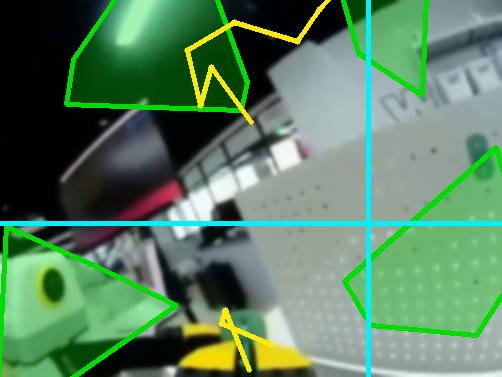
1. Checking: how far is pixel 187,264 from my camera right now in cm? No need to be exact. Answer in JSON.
{"estimate_cm": 463}
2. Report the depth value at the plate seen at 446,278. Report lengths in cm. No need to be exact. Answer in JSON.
{"estimate_cm": 20}
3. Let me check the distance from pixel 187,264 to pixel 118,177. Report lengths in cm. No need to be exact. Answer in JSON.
{"estimate_cm": 431}
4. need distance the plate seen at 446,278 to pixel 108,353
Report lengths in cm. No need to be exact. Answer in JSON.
{"estimate_cm": 35}
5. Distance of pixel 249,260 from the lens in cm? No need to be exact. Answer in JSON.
{"estimate_cm": 237}
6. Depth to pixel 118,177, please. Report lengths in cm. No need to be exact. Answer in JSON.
{"estimate_cm": 70}
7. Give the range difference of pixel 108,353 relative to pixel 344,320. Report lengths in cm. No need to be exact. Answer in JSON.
{"estimate_cm": -19}
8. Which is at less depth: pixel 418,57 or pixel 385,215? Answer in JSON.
{"estimate": "pixel 385,215"}
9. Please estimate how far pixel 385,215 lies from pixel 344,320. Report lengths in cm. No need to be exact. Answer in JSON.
{"estimate_cm": 19}
